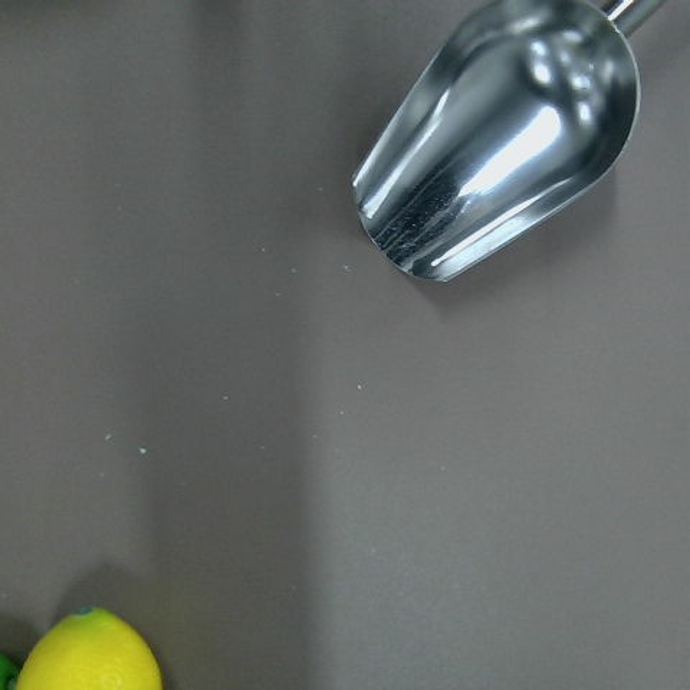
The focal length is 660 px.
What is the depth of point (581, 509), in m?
0.352
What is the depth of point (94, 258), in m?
0.346
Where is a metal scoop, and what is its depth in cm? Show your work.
Position in the image: (516, 118)
Edge pixels: (433, 62), (594, 180)
Apparent size = sqrt((594 - 433)^2 + (180 - 62)^2) = 200 px
Actual size: about 9.5 cm
Depth = focal length * actual size / apparent size = 660 * 9.5 / 200 = 31.4 cm
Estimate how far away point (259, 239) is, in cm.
34.7
